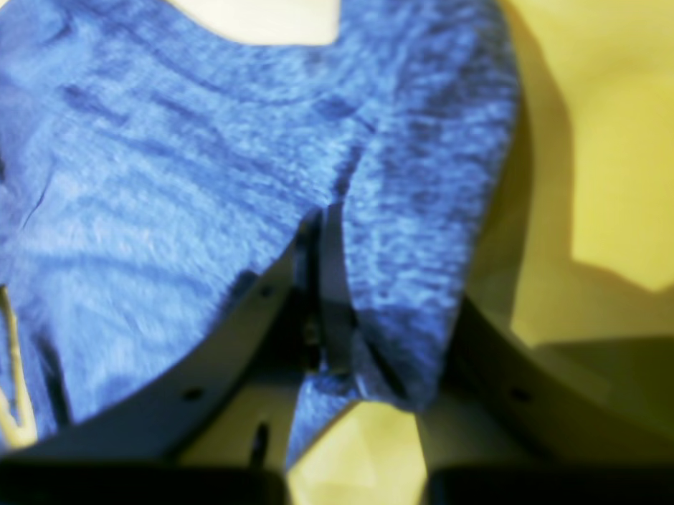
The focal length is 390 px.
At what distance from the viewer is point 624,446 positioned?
0.155 ft

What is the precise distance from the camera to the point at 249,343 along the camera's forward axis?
0.074m

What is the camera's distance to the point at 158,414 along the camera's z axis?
58mm

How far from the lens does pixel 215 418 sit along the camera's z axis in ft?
0.188

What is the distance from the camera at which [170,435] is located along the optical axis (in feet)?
0.175

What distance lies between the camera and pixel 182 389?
2.50 inches

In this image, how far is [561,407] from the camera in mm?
55

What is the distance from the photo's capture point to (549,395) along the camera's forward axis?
58mm

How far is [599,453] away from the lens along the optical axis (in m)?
0.047
